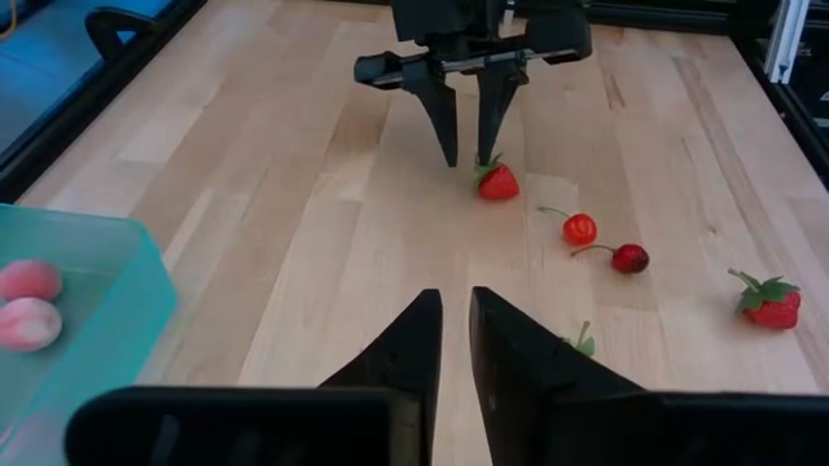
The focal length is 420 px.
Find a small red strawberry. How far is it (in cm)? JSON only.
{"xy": [770, 302], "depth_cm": 28.5}
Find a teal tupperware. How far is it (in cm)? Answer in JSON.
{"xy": [117, 299], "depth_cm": 23.6}
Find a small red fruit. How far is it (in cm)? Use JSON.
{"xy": [631, 259], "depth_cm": 31.5}
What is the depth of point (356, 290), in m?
0.312
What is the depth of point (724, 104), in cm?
47.0
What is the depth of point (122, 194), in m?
0.360
